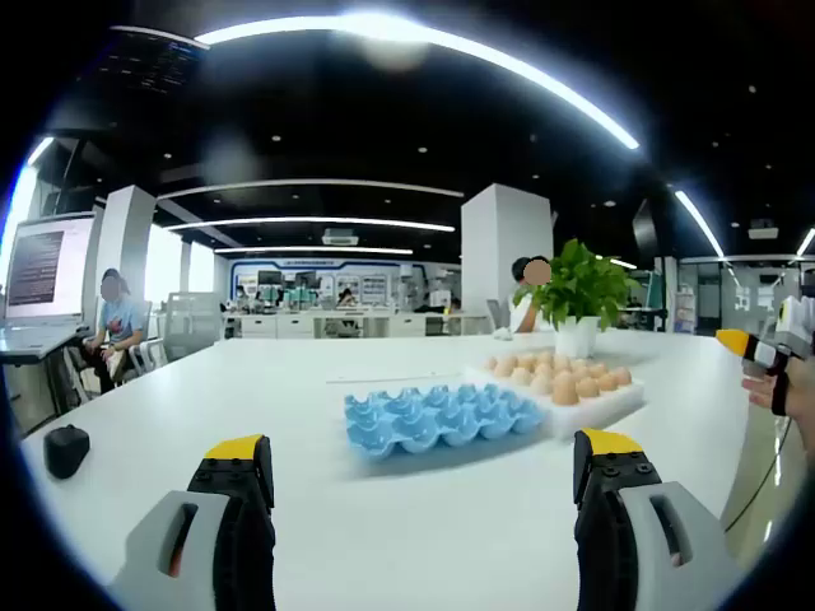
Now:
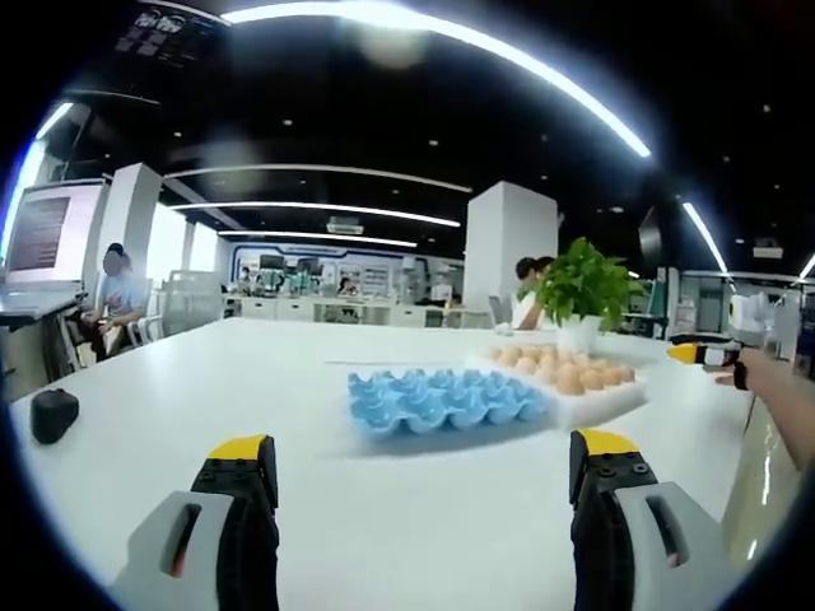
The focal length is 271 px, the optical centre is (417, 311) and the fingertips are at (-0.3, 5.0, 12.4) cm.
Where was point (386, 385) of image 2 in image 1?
[381, 406]
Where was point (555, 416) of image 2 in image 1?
[550, 428]
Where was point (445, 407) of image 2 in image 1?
[438, 427]
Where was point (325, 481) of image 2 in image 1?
[325, 504]
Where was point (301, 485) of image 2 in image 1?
[302, 508]
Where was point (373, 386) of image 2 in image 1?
[369, 408]
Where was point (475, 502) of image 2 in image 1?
[468, 518]
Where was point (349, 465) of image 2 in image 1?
[348, 486]
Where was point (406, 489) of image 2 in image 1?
[402, 508]
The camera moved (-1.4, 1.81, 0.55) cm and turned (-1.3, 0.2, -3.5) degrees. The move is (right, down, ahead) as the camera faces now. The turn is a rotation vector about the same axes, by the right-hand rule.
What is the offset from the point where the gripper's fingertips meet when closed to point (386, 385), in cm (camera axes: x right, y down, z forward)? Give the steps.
In image 1: (381, 406)
Lens distortion: too large to triangulate
Estimated depth ~ 31.2 cm
Right of the camera ~ -3.7 cm
Down from the camera ~ 8.7 cm
From the fingertips = (right, down, depth) - fingertips = (-3.7, 8.7, 31.2) - (-0.3, 5.0, 12.4) = (-3.4, 3.7, 18.8) cm
Would closing now pinch that exact spot? no
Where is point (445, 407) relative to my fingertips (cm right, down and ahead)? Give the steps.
In image 1: (438, 427)
Lens distortion: small
With the camera's turn undone = (438, 427) rotated by (1.3, -0.2, 3.5) degrees = (430, 421)
Shift in x = 430 - 445 = -15 px
Pixels from centre = 430 - 417 = 13 px
Depth = (focal length * move right - pixels from centre * move ahead) / shift = (271 * (-1.4) - 13 * 0.55) / (-15) = (-379.4 - 7.15) / (-15) = -386.55 / (-15) = 25.8 cm
Right of the camera ~ 2.8 cm
Down from the camera ~ 9.6 cm
From the fingertips = (right, down, depth) - fingertips = (2.8, 9.6, 25.8) - (-0.3, 5.0, 12.4) = (3.1, 4.6, 13.4) cm
Would closing now pinch that exact spot? no
